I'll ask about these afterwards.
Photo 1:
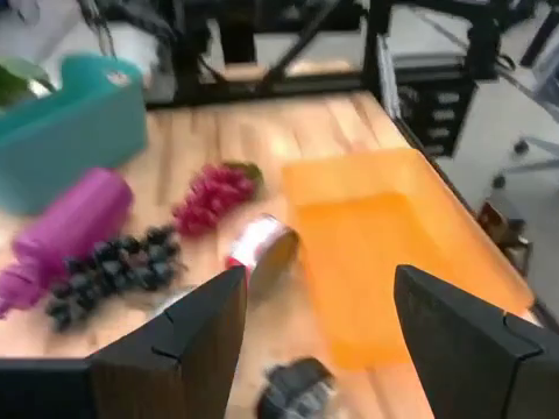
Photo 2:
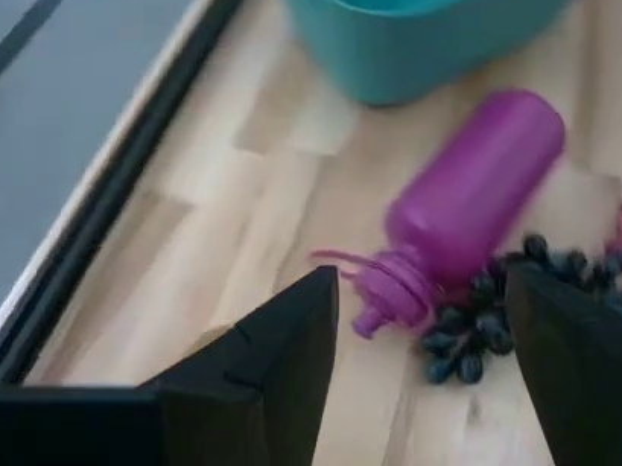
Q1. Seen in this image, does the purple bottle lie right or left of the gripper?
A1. right

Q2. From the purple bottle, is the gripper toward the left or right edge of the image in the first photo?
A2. right

